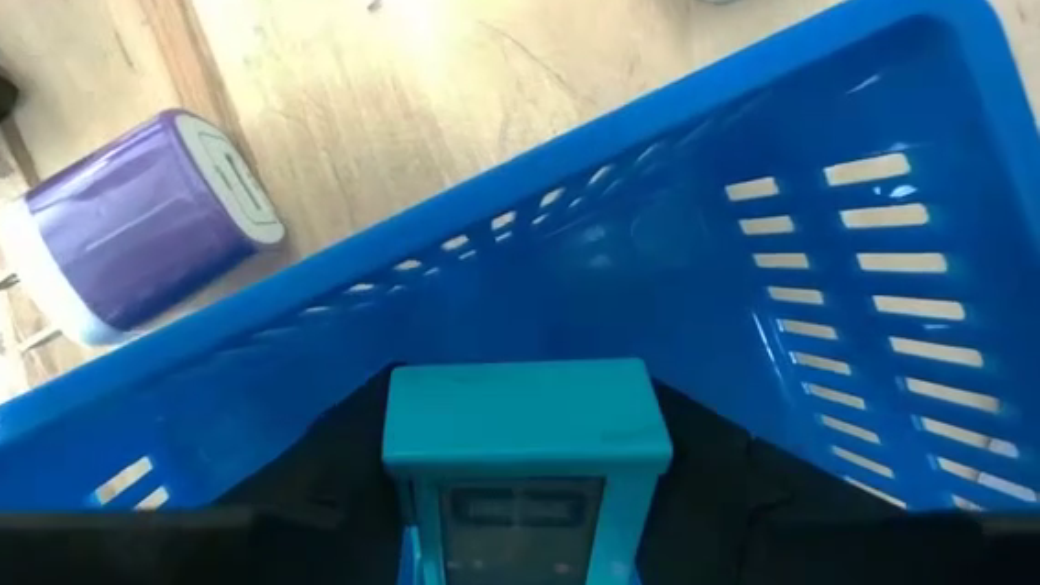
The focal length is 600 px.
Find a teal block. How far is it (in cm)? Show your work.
Location: (523, 450)
Opposite edges: (398, 482), (657, 482)
Size in the image = 657 - 398 = 259 px
True size ≈ 3.1 cm
Depth = focal length * true size / size in the image = 600 * 3.1 / 259 = 7.2 cm
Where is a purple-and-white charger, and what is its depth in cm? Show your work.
Location: (142, 220)
Opposite edges: (31, 294), (244, 163)
Size in the image = sqrt((244 - 31)^2 + (294 - 163)^2) = 250 px
True size ≈ 4.0 cm
Depth = focal length * true size / size in the image = 600 * 4.0 / 250 = 9.6 cm
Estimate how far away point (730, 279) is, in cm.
11.8
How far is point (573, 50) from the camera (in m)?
0.114
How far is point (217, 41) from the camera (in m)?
0.116
